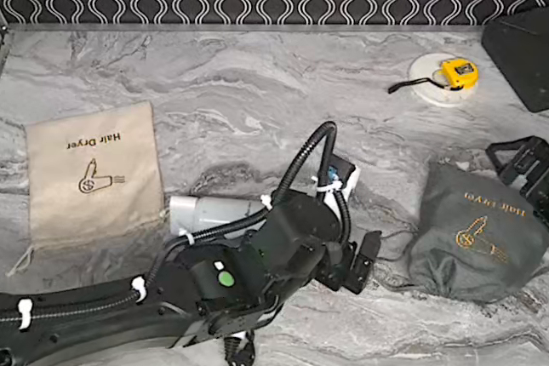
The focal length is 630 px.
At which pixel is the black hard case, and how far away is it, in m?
(541, 54), 1.132 m
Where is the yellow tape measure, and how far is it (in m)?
(461, 73), 1.126 m
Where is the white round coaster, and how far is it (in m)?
(427, 65), 1.168 m
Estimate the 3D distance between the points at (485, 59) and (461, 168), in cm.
25.6
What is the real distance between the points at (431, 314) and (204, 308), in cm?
45.0
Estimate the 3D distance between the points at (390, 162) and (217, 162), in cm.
28.3
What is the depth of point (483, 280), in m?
0.839
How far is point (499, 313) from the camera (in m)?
0.887
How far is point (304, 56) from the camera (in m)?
1.189
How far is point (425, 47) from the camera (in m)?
1.206
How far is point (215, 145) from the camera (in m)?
1.060
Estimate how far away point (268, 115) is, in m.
1.101
